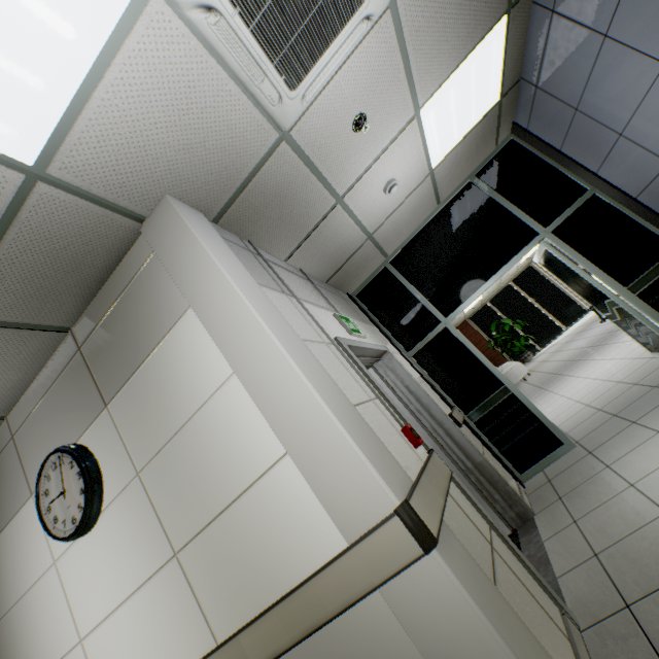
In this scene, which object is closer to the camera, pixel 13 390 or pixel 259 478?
pixel 259 478

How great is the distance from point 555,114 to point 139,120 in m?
4.08

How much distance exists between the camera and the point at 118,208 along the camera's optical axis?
194 centimetres

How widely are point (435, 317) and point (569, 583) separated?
3.03 m

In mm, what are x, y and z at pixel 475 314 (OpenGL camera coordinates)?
(7331, 751, -16578)

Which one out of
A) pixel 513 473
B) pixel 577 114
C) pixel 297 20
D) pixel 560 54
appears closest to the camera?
pixel 297 20

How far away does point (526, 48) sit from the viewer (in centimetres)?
319

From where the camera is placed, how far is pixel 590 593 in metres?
1.93

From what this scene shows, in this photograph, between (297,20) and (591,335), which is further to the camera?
(591,335)

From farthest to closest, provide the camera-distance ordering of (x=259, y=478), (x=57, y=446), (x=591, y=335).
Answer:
(x=591, y=335), (x=57, y=446), (x=259, y=478)

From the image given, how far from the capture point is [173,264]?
196 cm

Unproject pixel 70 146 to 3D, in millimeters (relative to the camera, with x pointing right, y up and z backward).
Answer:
(-1238, 874, -1575)

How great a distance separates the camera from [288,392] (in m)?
1.57

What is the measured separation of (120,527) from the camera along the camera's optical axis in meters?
1.97

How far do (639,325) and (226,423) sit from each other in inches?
183

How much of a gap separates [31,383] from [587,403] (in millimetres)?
6382

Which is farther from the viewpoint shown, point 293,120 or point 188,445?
point 293,120

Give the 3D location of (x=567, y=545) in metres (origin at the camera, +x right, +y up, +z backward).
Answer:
(1.76, -1.59, -2.43)

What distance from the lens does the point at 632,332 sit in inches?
167

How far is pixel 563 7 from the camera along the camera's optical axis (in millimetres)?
2629

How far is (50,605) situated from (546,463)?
4689 millimetres

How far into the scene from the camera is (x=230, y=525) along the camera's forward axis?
1658mm

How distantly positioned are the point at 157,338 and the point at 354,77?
2175 mm
